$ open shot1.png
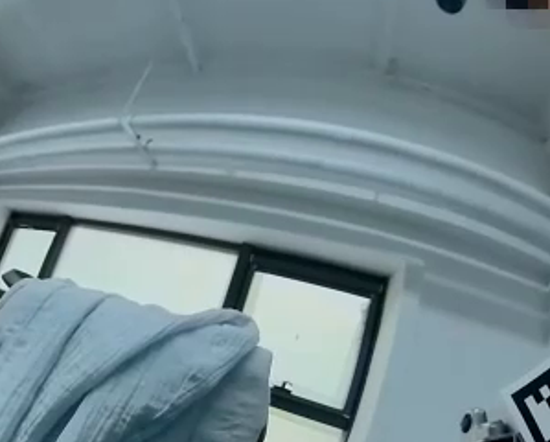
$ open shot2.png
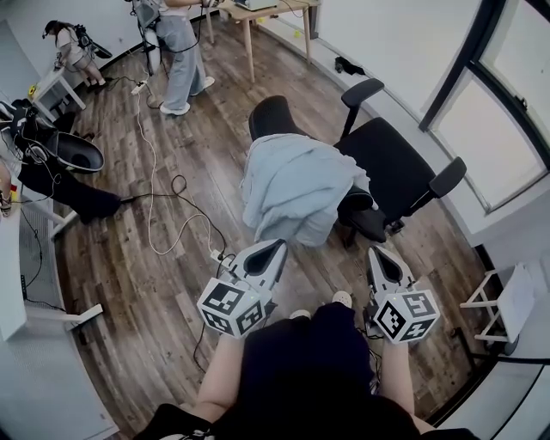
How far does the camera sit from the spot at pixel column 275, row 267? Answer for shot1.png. 5.9 feet
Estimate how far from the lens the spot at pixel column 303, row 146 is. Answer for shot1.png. 4.6 feet
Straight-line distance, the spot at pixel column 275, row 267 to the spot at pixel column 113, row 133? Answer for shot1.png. 4.1 feet
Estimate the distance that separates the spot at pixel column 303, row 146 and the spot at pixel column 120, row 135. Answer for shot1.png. 3.3 feet
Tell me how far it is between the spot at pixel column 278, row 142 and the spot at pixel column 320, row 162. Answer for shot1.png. 0.7 feet
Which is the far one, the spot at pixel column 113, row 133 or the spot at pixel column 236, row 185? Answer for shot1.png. The spot at pixel column 236, row 185
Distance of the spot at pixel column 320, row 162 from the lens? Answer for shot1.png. 4.7 feet
